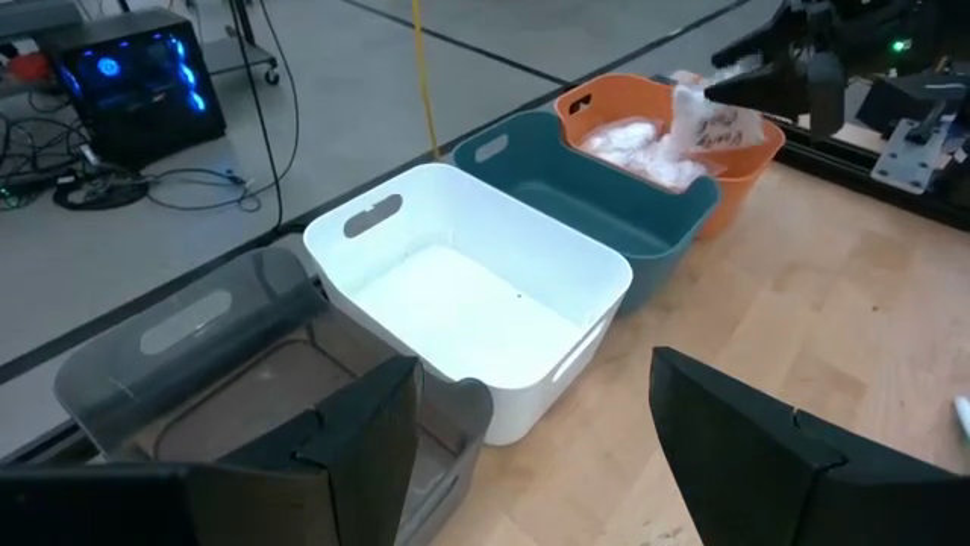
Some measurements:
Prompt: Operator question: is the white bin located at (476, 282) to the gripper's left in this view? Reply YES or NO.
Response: YES

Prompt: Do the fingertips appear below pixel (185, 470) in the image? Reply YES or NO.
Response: NO

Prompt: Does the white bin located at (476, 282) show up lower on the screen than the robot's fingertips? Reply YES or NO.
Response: NO

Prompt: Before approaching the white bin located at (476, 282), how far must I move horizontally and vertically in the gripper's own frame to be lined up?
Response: 0.022 meters left, 0.091 meters down

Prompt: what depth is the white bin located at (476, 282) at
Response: 0.417 meters

